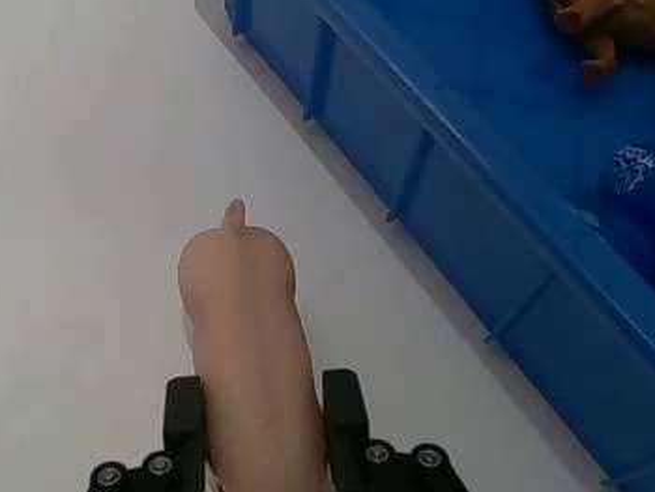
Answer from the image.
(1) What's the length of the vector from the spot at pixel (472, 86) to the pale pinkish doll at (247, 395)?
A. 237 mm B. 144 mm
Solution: B
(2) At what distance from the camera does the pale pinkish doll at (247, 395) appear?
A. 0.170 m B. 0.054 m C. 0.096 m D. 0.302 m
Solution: A
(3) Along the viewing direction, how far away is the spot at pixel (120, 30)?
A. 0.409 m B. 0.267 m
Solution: B
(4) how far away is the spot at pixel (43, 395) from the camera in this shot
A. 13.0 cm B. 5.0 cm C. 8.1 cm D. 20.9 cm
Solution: D
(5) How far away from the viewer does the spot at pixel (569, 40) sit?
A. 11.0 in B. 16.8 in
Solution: A
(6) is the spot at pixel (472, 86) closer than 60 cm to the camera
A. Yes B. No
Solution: A
